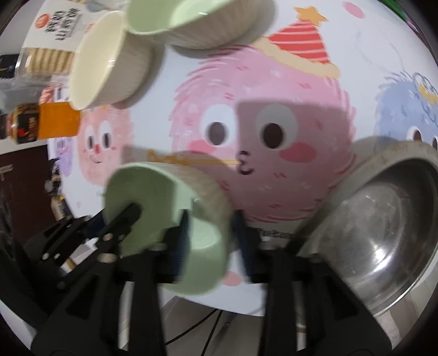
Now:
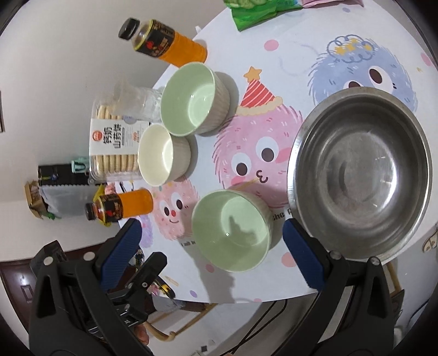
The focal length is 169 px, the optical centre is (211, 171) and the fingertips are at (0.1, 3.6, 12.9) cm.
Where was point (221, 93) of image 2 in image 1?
[248, 3]
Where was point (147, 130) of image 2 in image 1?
[102, 20]
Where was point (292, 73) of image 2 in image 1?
[366, 56]
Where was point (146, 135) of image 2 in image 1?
[97, 28]
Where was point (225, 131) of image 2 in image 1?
[220, 61]
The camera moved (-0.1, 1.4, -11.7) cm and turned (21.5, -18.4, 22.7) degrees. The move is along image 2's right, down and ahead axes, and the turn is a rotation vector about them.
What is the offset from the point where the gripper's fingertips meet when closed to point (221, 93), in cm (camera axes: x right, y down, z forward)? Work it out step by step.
Same point in image 1: (248, 3)
Lens distortion: too large to triangulate
Depth by eye ~ 21.8 cm
Right of the camera ~ 1.5 cm
Down from the camera ~ -10.9 cm
Offset = (right, down, depth) - fingertips = (1.5, -10.9, 21.8) - (0.1, 3.6, 12.9) = (1.4, -14.5, 8.9) cm
Between the fingers? no
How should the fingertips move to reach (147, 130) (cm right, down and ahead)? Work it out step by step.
Same point in image 1: (102, 20)
Lens distortion: too large to triangulate
Depth by eye ~ 30.0 cm
Right of the camera ~ -12.1 cm
Down from the camera ~ -7.8 cm
Offset = (right, down, depth) - fingertips = (-12.1, -7.8, 30.0) - (0.1, 3.6, 12.9) = (-12.2, -11.4, 17.1) cm
Between the fingers? no
